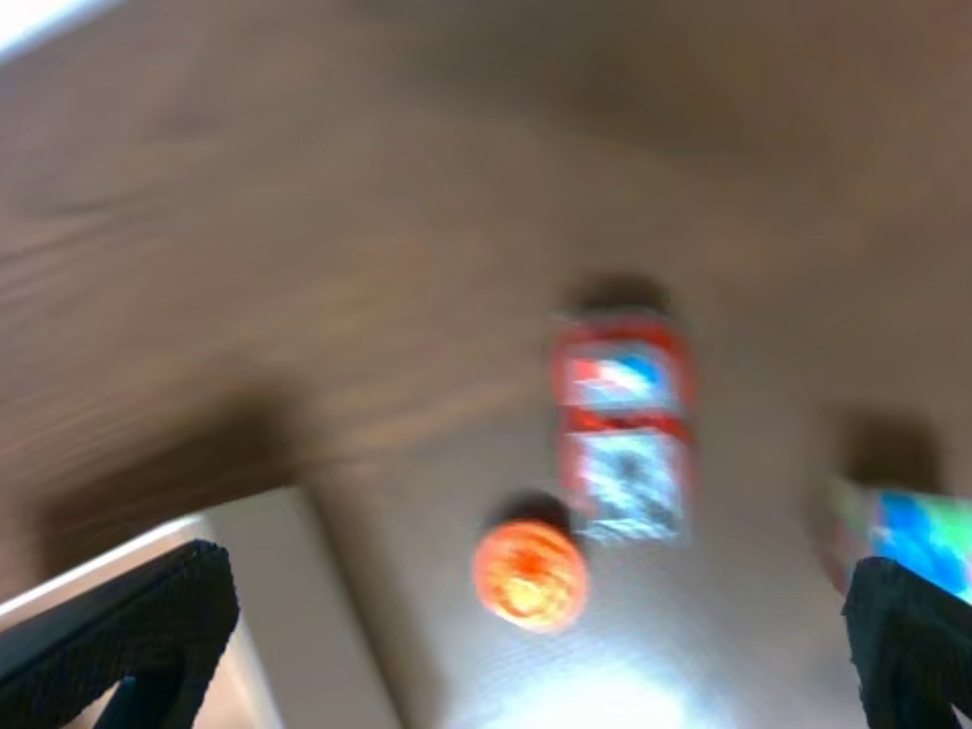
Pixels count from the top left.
how far do the fingers have to go forward to get to the red toy car @ 624,387
(Unit: millimetres)

188 mm

Which side of the fingers is the red toy car @ 624,387 on, and how far over, in millimetres?

38 mm right

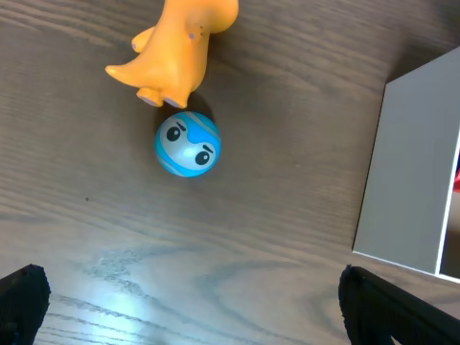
how far do the fingers have to go forward to get to the orange dinosaur @ 165,71
(Unit: millimetres)

199 mm

Which side of the fingers is the orange dinosaur @ 165,71 on, and how far over, in millimetres?

20 mm left

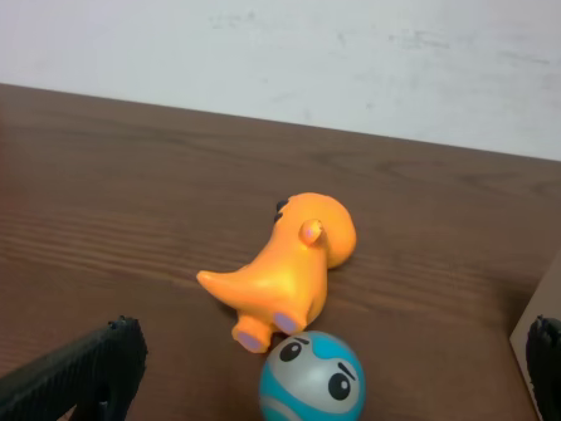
how far do the fingers have to go forward to get to the blue face ball @ 312,376
(Unit: millimetres)

74 mm

Which side of the fingers is the orange dinosaur toy @ 273,289 on, and how far over, in millimetres?

36 mm left

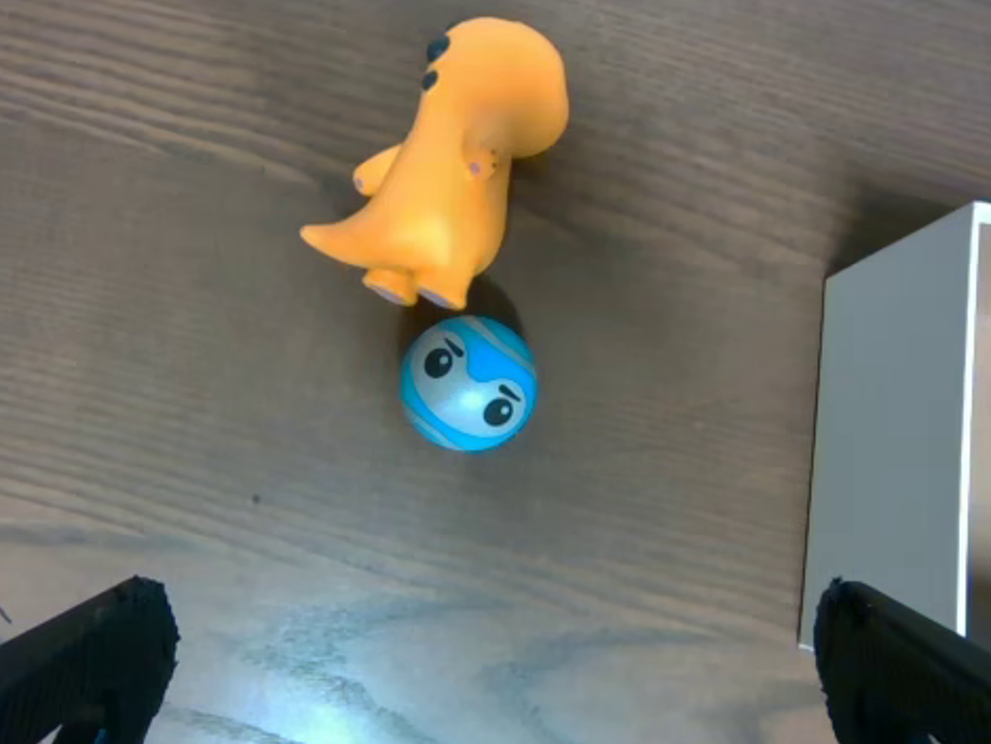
how far do the fingers have to go forward to get to the blue face ball @ 470,377
(Unit: millimetres)

172 mm

Which side of the fingers is the blue face ball @ 470,377 on, and how far over, in millimetres?

6 mm left

